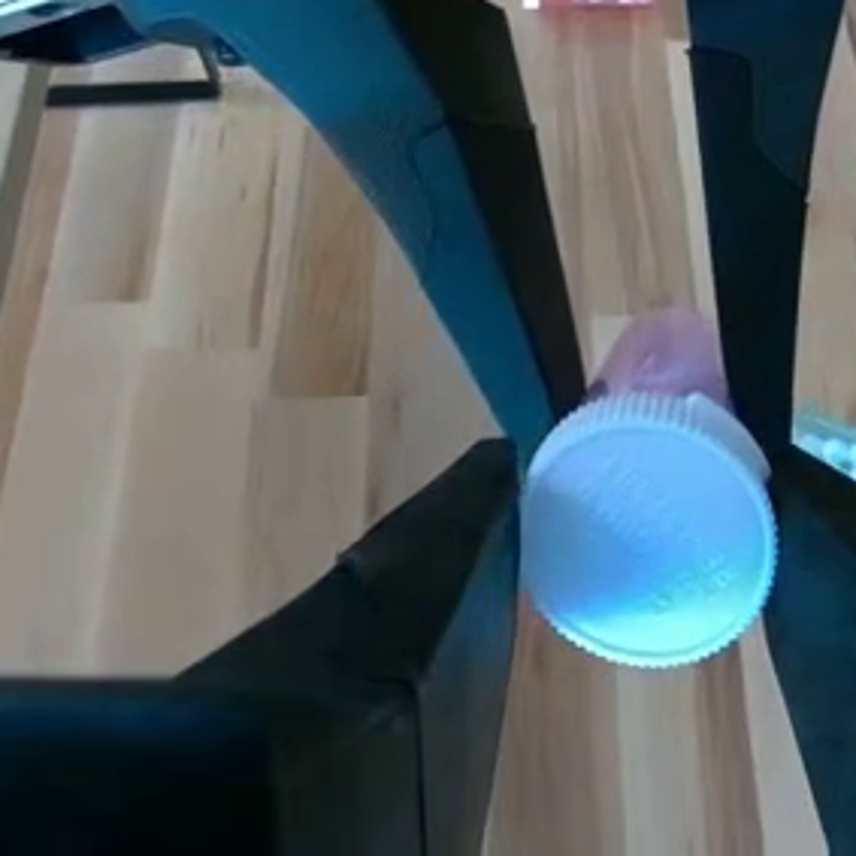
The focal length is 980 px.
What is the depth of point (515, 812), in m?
0.322
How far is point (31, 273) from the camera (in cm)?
40.1
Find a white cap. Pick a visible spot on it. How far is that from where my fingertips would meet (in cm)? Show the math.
Where the fingertips would meet: at (653, 491), depth ≈ 11.0 cm
White cap: at (648, 506), depth ≈ 9.2 cm
Forward = object depth − fingertip depth = 9.2 − 11.0 = -1.8 cm
Right of the fingertips ≈ -0.2 cm
Down from the fingertips ≈ -0.2 cm
Total distance = √(forward² + right² + down²) = √((-1.8)² + (-0.2)² + (-0.2)²) = 1.8 cm
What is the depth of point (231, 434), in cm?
37.2
